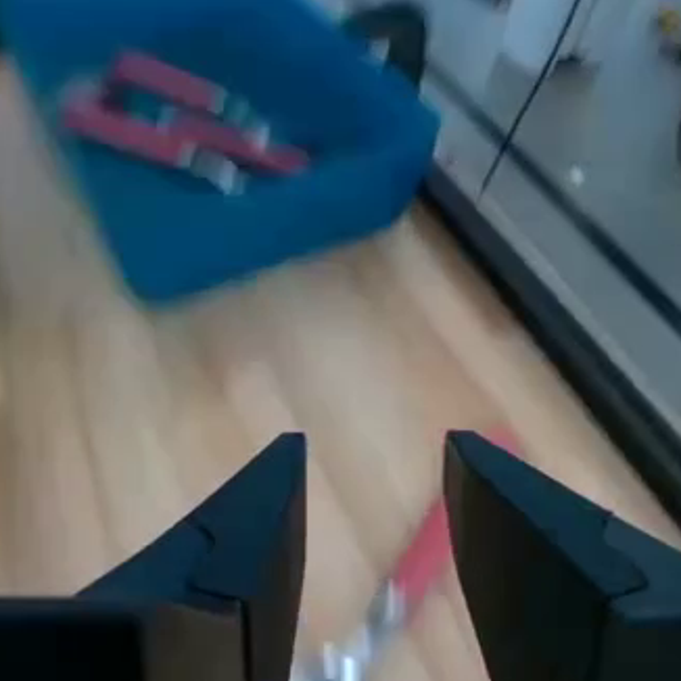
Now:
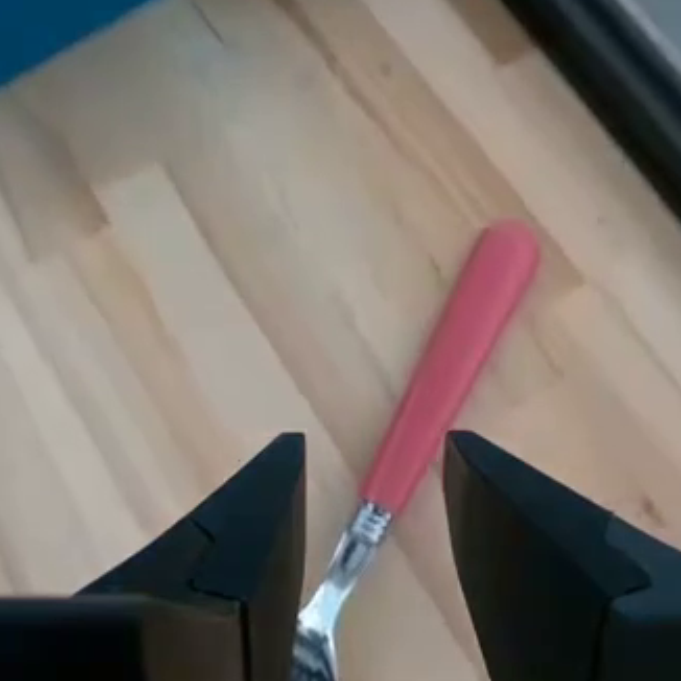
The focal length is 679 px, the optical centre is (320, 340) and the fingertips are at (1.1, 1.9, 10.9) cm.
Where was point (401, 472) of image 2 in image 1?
[411, 581]
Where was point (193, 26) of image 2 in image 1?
[302, 292]
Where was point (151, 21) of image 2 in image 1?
[276, 286]
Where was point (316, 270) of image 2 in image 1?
[364, 442]
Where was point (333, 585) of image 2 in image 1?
[358, 658]
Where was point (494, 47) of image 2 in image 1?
[490, 328]
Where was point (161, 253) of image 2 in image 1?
[264, 426]
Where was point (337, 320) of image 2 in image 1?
[375, 471]
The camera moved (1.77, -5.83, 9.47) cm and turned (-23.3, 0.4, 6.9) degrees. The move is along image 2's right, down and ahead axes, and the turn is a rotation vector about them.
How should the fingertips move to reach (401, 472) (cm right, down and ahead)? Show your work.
Same point in image 1: (411, 581)
Lens distortion: small
With the camera's turn undone = (411, 581) rotated by (23.3, -0.4, -6.9) degrees = (412, 284)
Parallax in y = 284 - 472 = -188 px
Pixels from centre = 284 - 340 = -56 px
Depth = (focal length × move down - pixels from centre × move ahead) / parallax = (679 × (-5.83) - (-56) × 9.47) / (-188) = (-3958.57 - (-530.32)) / (-188) = -3428.25 / (-188) = 18.2 cm
Right of the camera = (x - centre x) × depth / focal length = (401 - 320) × 18.2 / 679 = 2.2 cm
Down from the camera = (y - centre y) × depth / focal length = (472 - 340) × 18.2 / 679 = 3.5 cm
From the fingertips = (right, down, depth) - fingertips = (2.2, 3.5, 18.2) - (1.1, 1.9, 10.9) = (1.1, 1.6, 7.3) cm
Is that point where the fingertips would close? no
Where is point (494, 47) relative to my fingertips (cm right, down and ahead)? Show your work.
Same point in image 1: (490, 328)
Lens distortion: small, but the parallax is too slight for a reliable depth
Depth ≈ 23.1 cm
Right of the camera ≈ 6.0 cm
Down from the camera ≈ -10.1 cm
From the fingertips = (right, down, depth) - fingertips = (6.0, -10.1, 23.1) - (1.1, 1.9, 10.9) = (4.9, -12.0, 12.2) cm
Is that point where the fingertips would close? no
